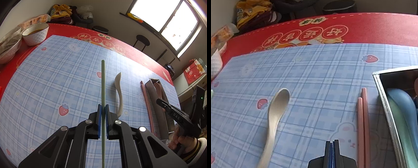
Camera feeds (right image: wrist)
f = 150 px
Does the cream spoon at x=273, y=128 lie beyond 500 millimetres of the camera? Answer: no
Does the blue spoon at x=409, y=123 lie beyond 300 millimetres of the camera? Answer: no
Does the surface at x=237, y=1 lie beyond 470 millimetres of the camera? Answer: yes
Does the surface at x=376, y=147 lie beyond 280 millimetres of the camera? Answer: no
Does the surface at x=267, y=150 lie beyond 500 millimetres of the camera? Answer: no
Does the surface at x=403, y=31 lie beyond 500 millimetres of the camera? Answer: no
